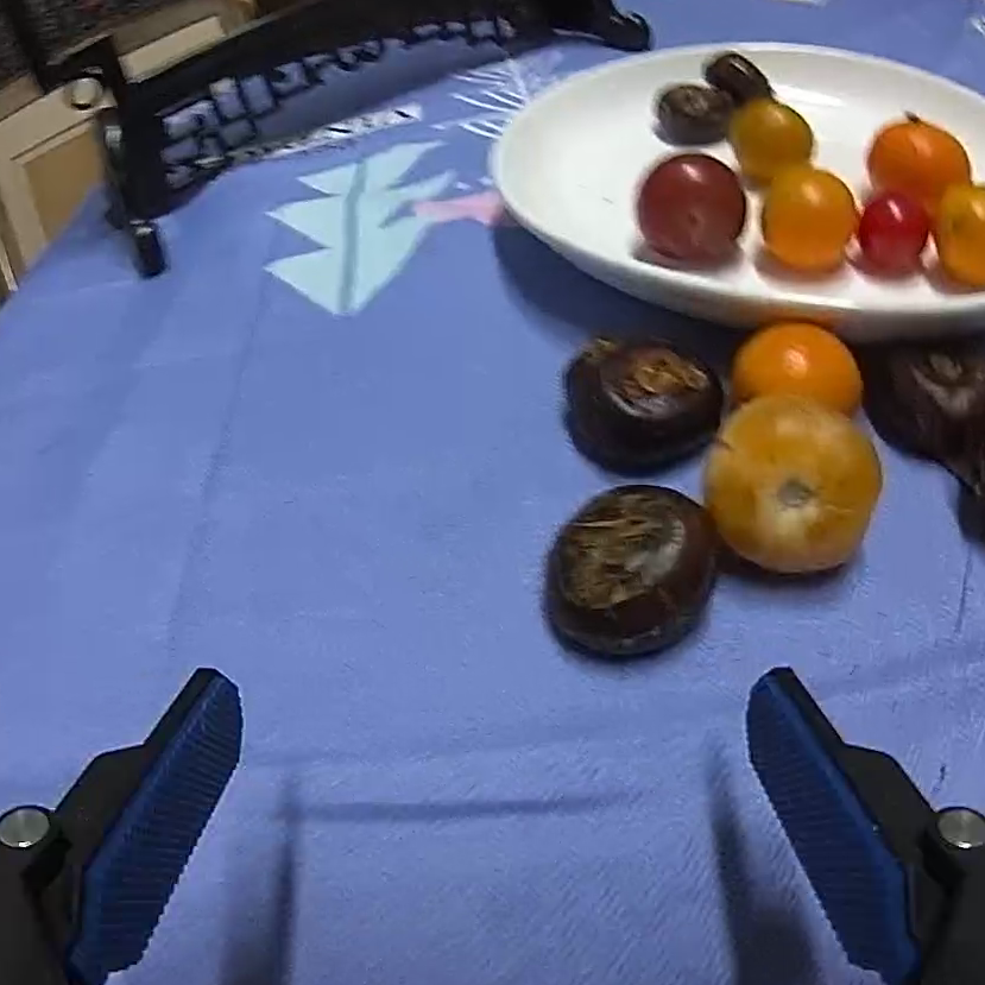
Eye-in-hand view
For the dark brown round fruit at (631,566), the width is thirty-seven millimetres.
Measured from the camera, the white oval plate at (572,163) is three hundred millimetres away.
